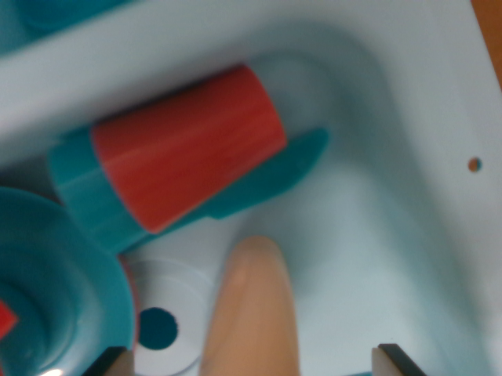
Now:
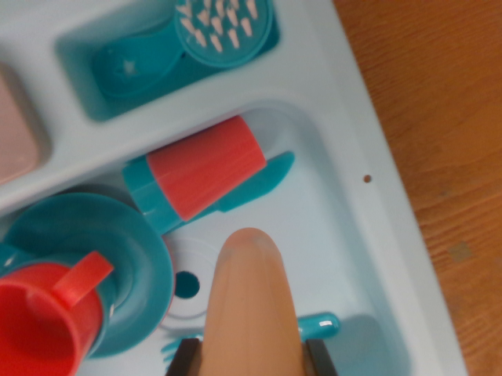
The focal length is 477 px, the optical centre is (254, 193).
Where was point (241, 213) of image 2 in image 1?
[243, 221]
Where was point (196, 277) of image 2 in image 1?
[173, 317]
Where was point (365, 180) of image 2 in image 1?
[472, 167]
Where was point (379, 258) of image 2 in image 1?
[487, 307]
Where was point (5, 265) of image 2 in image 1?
out of view
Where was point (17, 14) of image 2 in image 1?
out of view
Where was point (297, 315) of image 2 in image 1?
out of view
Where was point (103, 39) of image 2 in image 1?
out of view
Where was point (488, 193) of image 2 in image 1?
out of view
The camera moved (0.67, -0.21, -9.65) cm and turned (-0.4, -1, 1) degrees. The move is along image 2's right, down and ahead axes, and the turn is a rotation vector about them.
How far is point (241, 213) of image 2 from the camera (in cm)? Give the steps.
In image 1: (243, 221)
Lens distortion: small
Corrected for the turn = (243, 221) rotated by (0.4, 1, -1) degrees = (252, 218)
Disparity in x = 252 - 241 = 11 px
Pixels from centre = 252 - 254 = -2 px
Depth = (focal length × move right - pixels from centre × move ahead) / disparity = (477 × 0.67 - (-2) × (-9.65)) / 11 = (319.59 - 19.3) / 11 = 300.29 / 11 = 27.3 cm
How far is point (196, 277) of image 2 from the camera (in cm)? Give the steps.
In image 1: (173, 317)
Lens distortion: small
Corrected for the turn = (173, 317) rotated by (0.4, 1, -1) degrees = (184, 314)
Disparity in y = 314 - 277 = 37 px
Pixels from centre = 314 - 193 = 121 px
Depth = (focal length × move down - pixels from centre × move ahead) / disparity = (477 × (-0.21) - 121 × (-9.65)) / 37 = (-100.17 - (-1167.65)) / 37 = 1067.48 / 37 = 28.9 cm
